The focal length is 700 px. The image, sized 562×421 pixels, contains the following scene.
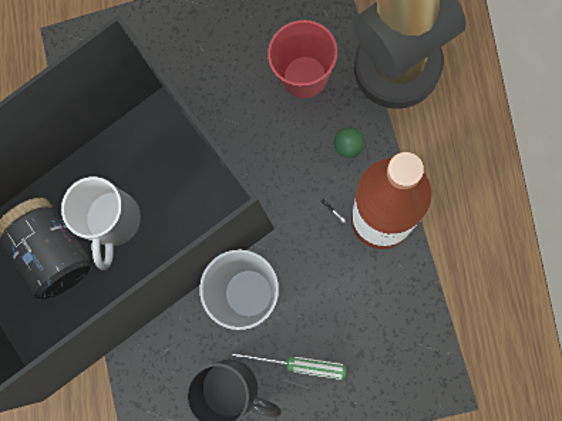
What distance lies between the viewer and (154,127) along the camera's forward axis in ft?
3.141

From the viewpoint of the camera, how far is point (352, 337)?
0.897 metres

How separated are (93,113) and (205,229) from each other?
213 mm

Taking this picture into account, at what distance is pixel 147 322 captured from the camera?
0.905 meters

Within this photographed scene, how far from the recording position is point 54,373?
0.798m

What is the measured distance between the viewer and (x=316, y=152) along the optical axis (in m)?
0.939

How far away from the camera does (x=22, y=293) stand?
0.932 m

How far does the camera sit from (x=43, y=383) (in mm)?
805

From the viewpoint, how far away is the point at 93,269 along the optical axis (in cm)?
93.1

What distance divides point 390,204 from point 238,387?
34.5cm

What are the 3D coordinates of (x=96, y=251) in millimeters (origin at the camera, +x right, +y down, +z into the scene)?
(-228, 50, 853)

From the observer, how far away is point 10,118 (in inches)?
30.68

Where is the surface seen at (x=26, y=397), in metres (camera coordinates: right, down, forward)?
(-0.300, 0.220, 0.812)

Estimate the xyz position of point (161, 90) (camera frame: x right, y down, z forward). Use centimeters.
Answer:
(-16.7, -16.8, 96.6)
